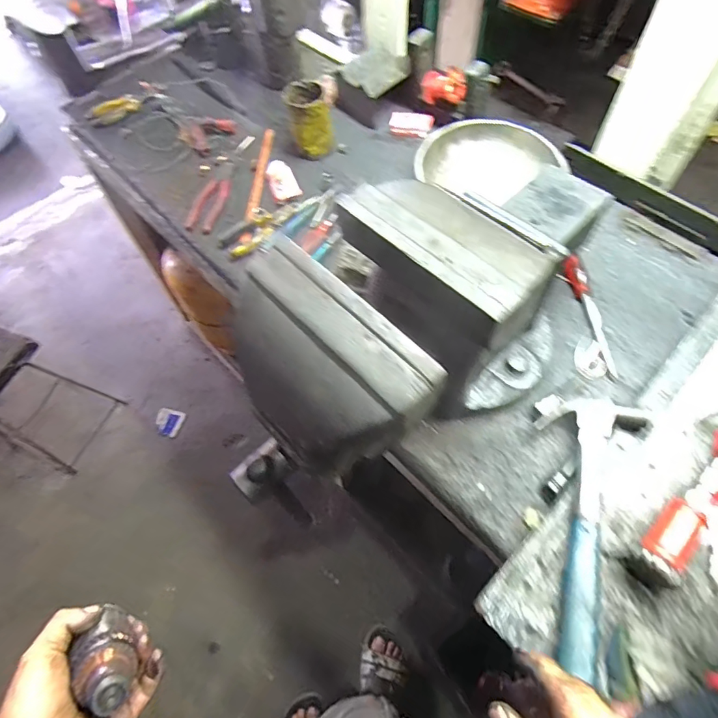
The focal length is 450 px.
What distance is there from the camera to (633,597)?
472 millimetres

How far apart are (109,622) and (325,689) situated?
970 mm

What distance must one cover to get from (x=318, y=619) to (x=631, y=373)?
1054mm

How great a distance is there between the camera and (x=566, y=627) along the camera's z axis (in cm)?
44.9

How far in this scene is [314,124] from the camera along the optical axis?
2.587ft

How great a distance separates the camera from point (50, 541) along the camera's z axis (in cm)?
137.5

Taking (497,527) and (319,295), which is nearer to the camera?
(319,295)

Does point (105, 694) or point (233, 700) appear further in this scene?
point (233, 700)

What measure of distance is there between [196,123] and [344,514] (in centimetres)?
105.8

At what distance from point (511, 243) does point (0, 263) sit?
2187 mm

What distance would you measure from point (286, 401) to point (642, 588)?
41.9cm

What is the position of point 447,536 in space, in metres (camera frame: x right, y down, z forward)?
(0.237, 0.473, 1.224)

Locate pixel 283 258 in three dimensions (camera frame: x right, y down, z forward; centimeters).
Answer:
(-6.5, -8.8, 39.2)

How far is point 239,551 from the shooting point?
1328 mm

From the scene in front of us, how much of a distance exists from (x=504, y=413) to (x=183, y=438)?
47.06 inches

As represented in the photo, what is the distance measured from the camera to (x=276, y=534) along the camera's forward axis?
1.336m

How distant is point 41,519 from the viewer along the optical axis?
139.7 centimetres

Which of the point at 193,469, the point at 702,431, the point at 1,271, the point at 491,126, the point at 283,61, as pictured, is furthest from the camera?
the point at 1,271

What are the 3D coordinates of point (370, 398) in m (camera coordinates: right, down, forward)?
(0.009, 0.029, 0.342)

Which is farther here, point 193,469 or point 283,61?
point 193,469

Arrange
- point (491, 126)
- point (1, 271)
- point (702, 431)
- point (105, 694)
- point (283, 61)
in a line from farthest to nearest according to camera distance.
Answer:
point (1, 271) → point (283, 61) → point (491, 126) → point (702, 431) → point (105, 694)

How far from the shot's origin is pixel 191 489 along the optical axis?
4.676ft

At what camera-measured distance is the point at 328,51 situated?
98.0 cm
